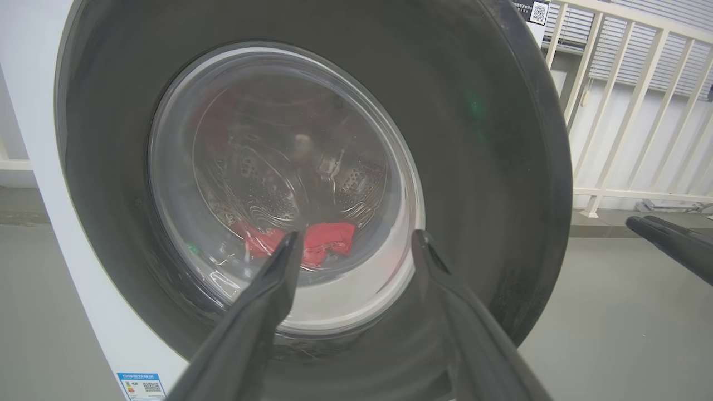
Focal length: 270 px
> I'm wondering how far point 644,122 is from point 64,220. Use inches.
84.4 inches
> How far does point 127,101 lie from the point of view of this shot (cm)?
26.5 centimeters
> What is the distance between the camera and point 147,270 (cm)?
33.2 centimeters
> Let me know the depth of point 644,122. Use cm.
131.8 centimeters
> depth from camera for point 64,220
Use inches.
12.5 inches
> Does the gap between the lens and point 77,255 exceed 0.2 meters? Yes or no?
Yes
